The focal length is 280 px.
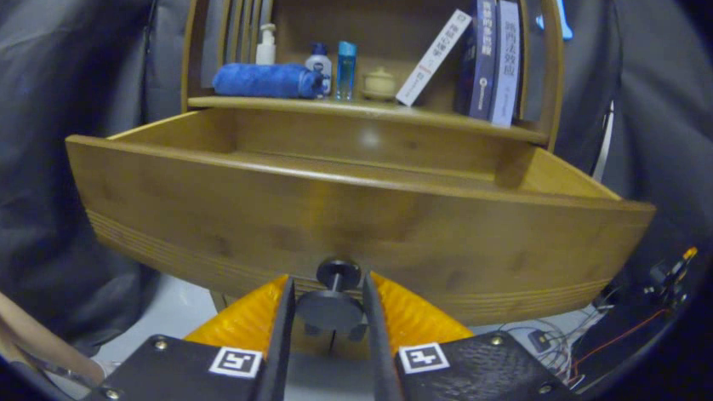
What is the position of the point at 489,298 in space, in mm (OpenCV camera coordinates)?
(101, 86, 181)

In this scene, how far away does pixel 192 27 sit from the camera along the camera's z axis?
26.5cm

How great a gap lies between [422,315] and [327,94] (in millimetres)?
576

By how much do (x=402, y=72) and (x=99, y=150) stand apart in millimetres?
637

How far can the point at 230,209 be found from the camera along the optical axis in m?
0.155

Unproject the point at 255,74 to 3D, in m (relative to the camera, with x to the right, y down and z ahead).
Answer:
(-0.149, -0.215, 0.357)

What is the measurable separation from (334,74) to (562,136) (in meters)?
0.750

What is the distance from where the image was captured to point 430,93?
23.91 inches

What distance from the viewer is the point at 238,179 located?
0.476 ft

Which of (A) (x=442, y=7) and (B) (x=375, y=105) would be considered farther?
(A) (x=442, y=7)

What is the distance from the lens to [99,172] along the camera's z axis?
155 millimetres

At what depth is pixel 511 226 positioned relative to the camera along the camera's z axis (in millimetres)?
151

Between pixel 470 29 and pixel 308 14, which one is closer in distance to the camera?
pixel 470 29

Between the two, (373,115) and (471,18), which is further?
(471,18)

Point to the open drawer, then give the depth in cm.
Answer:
(357, 222), 15.2 cm

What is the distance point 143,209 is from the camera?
16.5cm

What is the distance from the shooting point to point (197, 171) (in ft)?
0.476

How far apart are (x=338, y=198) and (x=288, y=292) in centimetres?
6.1
